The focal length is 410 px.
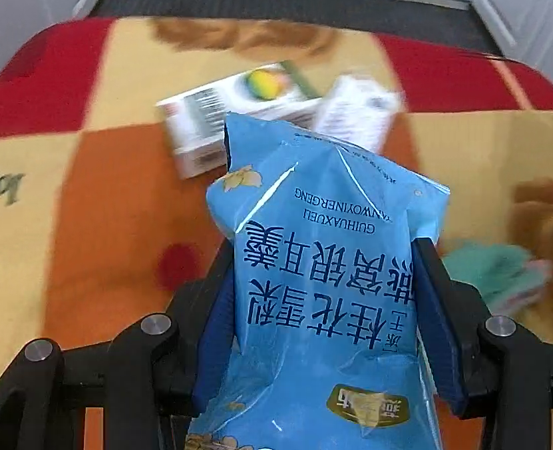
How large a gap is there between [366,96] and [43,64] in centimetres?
29.8

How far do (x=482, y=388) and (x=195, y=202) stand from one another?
0.220 meters

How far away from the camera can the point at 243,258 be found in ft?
0.354

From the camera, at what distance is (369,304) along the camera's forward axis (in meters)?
0.107

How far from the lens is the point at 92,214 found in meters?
0.253

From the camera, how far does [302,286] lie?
107 millimetres

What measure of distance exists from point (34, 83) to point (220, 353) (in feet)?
1.102

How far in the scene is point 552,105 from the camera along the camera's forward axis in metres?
0.336

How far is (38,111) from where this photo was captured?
294mm

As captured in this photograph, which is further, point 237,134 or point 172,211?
point 172,211

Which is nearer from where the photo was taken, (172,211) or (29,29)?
(172,211)

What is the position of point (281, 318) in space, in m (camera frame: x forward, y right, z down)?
(0.105, 0.001, 0.024)

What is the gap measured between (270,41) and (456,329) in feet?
1.084

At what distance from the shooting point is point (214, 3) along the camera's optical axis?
125.1 cm

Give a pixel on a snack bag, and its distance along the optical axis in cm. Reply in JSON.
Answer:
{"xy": [327, 309], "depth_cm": 10.6}

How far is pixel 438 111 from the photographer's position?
31.5cm

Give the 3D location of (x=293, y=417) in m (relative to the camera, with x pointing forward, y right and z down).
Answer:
(0.095, 0.003, 0.049)

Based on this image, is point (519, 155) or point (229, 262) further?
point (519, 155)
